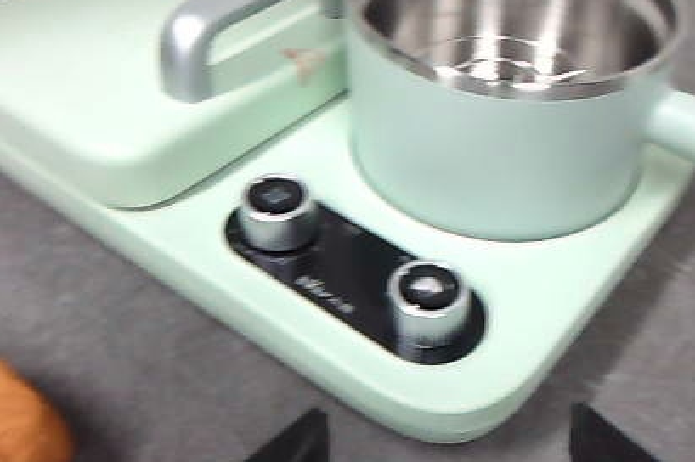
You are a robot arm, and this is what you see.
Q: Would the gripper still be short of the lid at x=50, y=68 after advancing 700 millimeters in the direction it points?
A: No.
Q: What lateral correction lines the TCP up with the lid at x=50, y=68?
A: 19.6 centimeters to the left.
